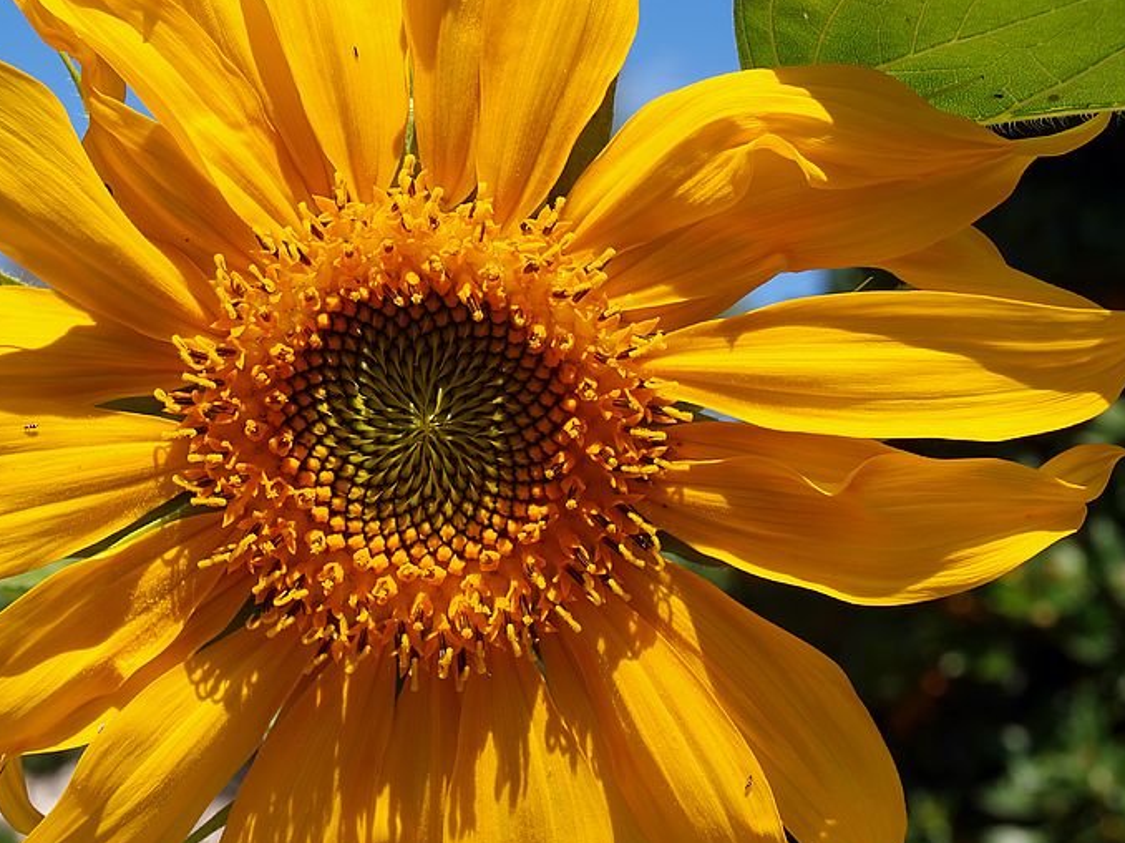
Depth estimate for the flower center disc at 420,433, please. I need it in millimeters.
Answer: 313 mm.
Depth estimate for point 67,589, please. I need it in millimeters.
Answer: 290 mm.
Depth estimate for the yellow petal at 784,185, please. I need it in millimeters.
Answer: 284 mm.
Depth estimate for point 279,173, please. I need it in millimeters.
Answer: 295 mm.
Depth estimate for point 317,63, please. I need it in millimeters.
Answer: 289 mm.
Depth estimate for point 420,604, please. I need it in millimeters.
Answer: 305 mm.
